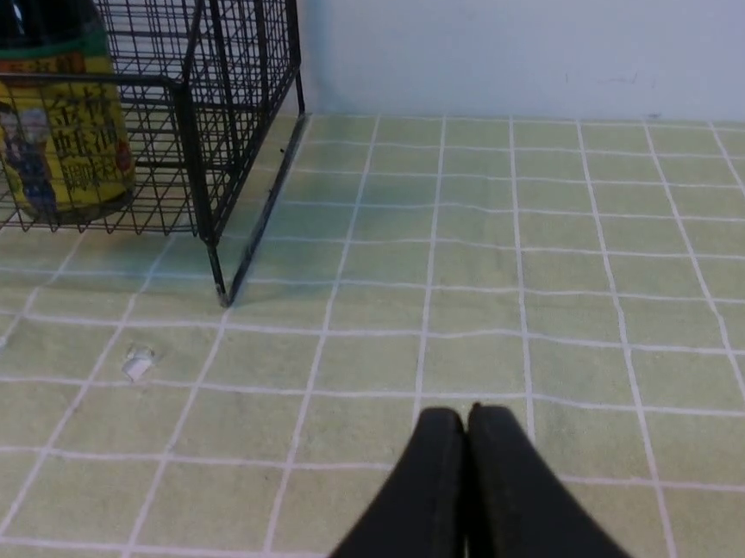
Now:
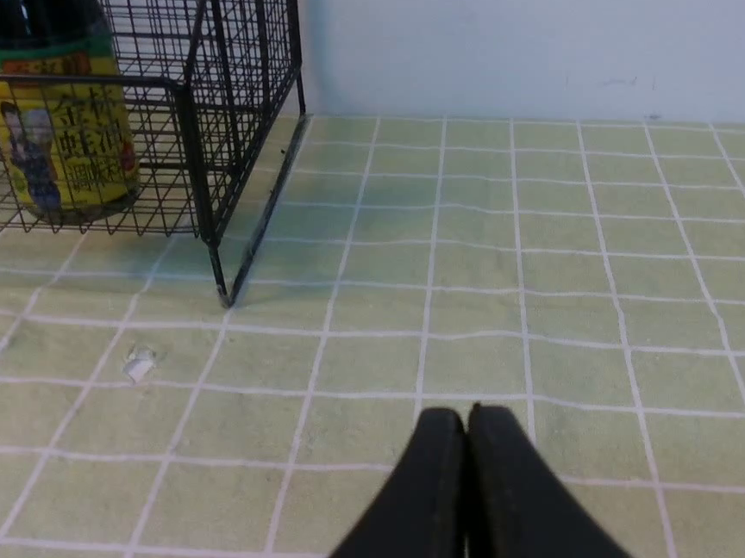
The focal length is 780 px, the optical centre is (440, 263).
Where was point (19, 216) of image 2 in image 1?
[17, 215]
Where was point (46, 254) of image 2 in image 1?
[44, 253]
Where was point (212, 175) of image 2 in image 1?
[211, 174]
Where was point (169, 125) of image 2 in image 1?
[168, 124]
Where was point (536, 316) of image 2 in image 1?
[536, 315]
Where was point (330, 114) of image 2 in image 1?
[330, 113]
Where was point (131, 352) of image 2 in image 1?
[130, 351]
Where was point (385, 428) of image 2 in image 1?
[384, 427]
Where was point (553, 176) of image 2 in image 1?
[552, 174]
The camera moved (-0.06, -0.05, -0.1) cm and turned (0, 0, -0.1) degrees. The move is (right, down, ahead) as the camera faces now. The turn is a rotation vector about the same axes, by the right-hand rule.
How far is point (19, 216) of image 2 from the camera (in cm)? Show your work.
Match in image 1: (17, 215)
Lens distortion: small
With the camera's turn undone = (17, 215) rotated by (0, 0, 0.1) degrees = (17, 214)
Disparity in x = 17 - 19 = -2 px, too small to triangulate
Depth ≈ 45.5 cm
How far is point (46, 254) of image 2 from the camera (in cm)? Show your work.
Match in image 1: (44, 253)
Lens distortion: small
With the camera's turn undone = (44, 253) rotated by (0, 0, 0.1) degrees = (44, 252)
Disparity in x = 44 - 46 = -2 px, too small to triangulate
Depth ≈ 42.7 cm
